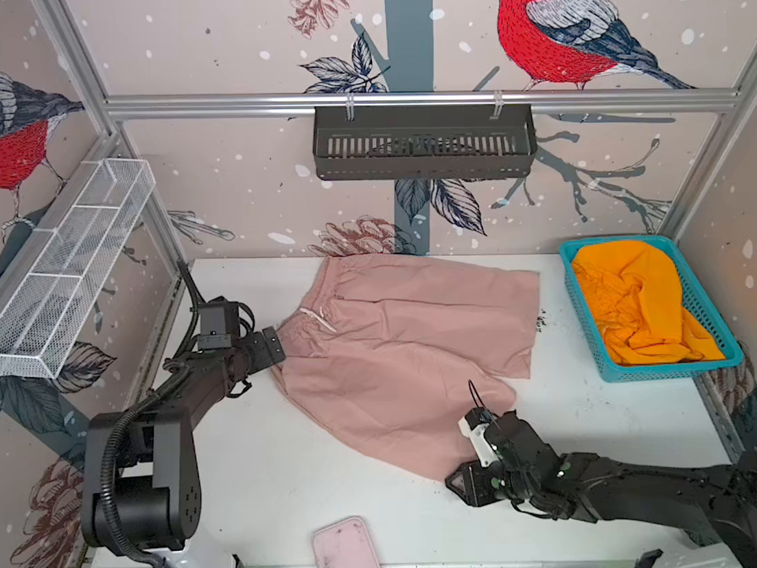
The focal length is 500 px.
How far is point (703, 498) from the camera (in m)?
0.486
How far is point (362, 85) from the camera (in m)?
0.953
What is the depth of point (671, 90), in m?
0.945
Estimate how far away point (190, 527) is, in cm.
49.1
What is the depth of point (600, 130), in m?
1.009
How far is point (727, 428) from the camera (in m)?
0.997
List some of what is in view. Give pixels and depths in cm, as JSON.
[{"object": "pink shorts", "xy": [399, 363], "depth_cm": 102.4}, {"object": "teal plastic basket", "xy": [642, 312], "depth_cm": 101.9}, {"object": "orange shorts", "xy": [634, 288], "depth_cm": 105.4}, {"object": "aluminium frame crossbar", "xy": [727, 104], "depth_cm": 93.7}, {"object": "black hanging wire basket", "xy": [351, 142], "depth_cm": 95.2}, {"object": "white wire mesh shelf", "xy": [29, 336], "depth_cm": 70.6}]
